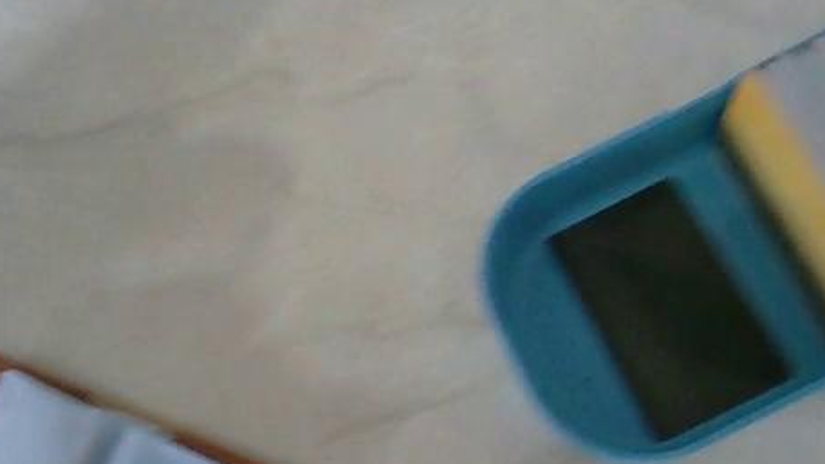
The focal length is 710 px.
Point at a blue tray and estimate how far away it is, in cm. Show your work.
Pixel: (560, 351)
Edges: (677, 111), (812, 389)
Size in the image = sqrt((812 - 677)**2 + (389 - 111)**2) = 309 px
Real size ~ 10.4 cm
Distance = focal length * real size / size in the image = 710 * 10.4 / 309 = 23.9 cm
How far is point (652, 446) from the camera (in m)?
0.245
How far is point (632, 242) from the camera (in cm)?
26.6
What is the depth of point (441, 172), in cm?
29.4
